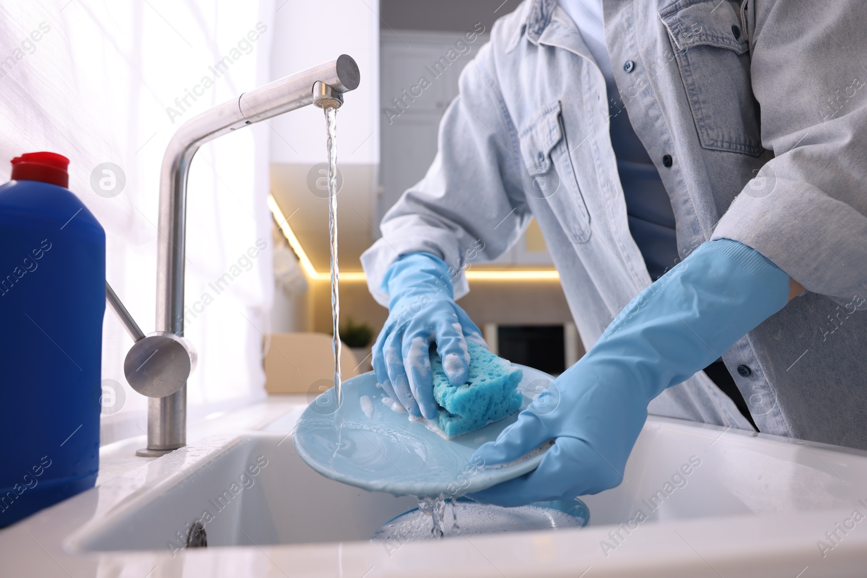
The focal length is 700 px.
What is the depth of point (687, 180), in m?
0.64
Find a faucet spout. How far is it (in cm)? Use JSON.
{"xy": [174, 207], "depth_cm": 55.5}
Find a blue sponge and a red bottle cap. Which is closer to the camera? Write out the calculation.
Blue sponge: at (476, 393), depth: about 53.1 cm
Red bottle cap: at (41, 168), depth: about 39.7 cm
Comparison: 39.7 < 53.1
Closer to the camera: red bottle cap
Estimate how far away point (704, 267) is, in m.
0.53
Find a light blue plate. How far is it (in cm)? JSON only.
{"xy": [402, 445], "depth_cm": 53.7}
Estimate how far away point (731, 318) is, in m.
0.52
